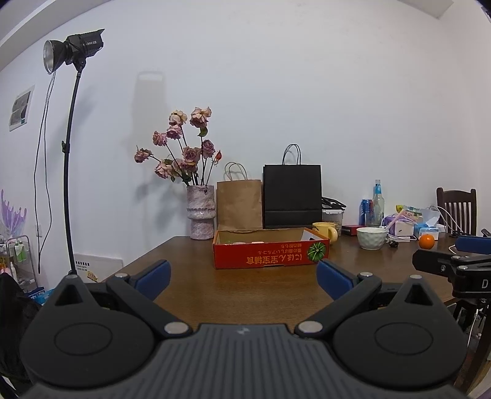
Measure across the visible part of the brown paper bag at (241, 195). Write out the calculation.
Real span: about 21.0 cm
Opposite edges: (216, 197), (261, 195)
Span in the image = sqrt((261 - 216)^2 + (197 - 195)^2) = 45 px
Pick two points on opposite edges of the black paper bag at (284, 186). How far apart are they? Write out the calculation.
Real span: about 25.6 cm
Opposite edges: (263, 186), (321, 186)
Span in the image = 321 - 263 = 58 px
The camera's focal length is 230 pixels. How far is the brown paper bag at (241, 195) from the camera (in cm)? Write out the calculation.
Distance from the camera = focal length * real span / span in the image = 230 * 21.0 / 45 = 107.3 cm
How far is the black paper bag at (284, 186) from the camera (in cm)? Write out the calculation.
Distance from the camera = focal length * real span / span in the image = 230 * 25.6 / 58 = 101.5 cm
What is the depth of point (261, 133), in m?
1.076
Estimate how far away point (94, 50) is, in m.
0.759
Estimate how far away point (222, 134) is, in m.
1.084
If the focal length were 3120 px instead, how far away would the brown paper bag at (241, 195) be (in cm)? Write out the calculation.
Distance from the camera = focal length * real span / span in the image = 3120 * 21.0 / 45 = 1456.0 cm
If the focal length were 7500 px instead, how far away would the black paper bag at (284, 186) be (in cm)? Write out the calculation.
Distance from the camera = focal length * real span / span in the image = 7500 * 25.6 / 58 = 3310.3 cm
